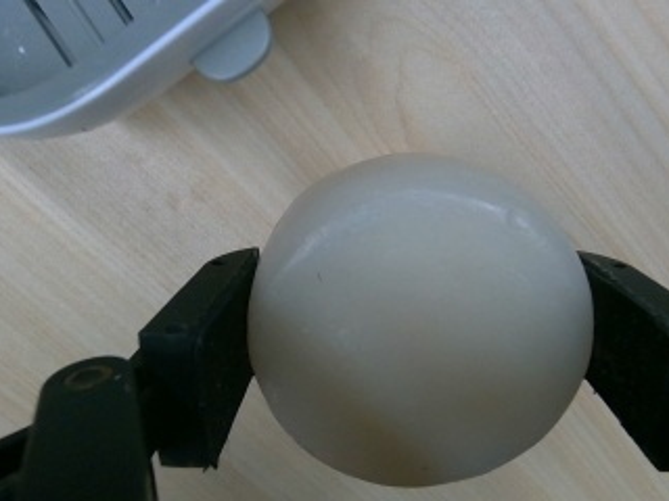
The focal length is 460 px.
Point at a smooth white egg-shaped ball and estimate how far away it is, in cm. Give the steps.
Pixel: (423, 314)
Opposite edges: (249, 320), (590, 320)
Size in the image = 590 - 249 = 341 px
Real size ~ 6.1 cm
Depth = focal length * real size / size in the image = 460 * 6.1 / 341 = 8.2 cm
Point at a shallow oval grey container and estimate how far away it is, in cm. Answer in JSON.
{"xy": [47, 65], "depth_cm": 11.0}
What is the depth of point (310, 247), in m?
0.075
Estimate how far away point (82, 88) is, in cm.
9.1
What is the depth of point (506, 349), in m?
0.078
